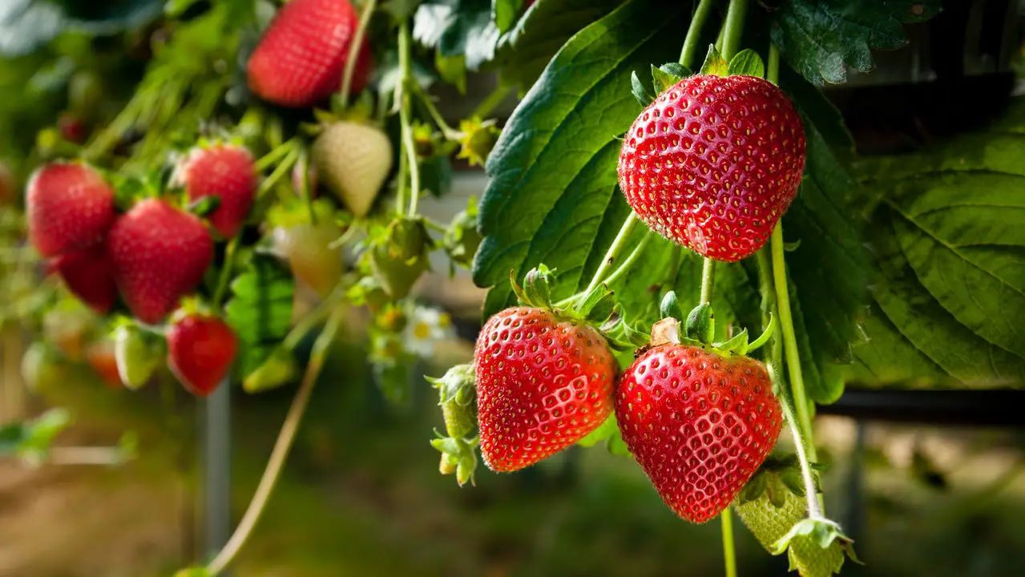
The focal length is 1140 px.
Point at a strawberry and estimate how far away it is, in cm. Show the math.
Pixel: (697, 422)
Opposite edges: (675, 332), (726, 506)
Apparent size = √((726 - 675)² + (506 - 332)²) = 181 px
True size ≈ 4.1 cm
Distance = focal length · true size / apparent size = 1140 · 4.1 / 181 = 25.8 cm
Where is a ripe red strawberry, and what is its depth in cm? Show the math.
Pixel: (715, 163)
Opposite edges: (653, 228), (782, 91)
Apparent size = √((782 - 653)² + (228 - 91)²) = 188 px
True size ≈ 4.1 cm
Distance = focal length · true size / apparent size = 1140 · 4.1 / 188 = 24.9 cm
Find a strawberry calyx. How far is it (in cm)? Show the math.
Pixel: (708, 68)
Opposite edges: (631, 87), (760, 58)
Apparent size = √((760 - 631)² + (87 - 58)²) = 132 px
True size ≈ 3.0 cm
Distance = focal length · true size / apparent size = 1140 · 3.0 / 132 = 25.9 cm
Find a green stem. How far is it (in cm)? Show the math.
Pixel: (782, 385)
Opposite edges: (760, 251), (815, 518)
Apparent size = √((815 - 760)² + (518 - 251)²) = 273 px
True size ≈ 6.0 cm
Distance = focal length · true size / apparent size = 1140 · 6.0 / 273 = 25.1 cm
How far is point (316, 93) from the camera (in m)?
0.416
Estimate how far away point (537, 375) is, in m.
0.266
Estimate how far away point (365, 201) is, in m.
0.398
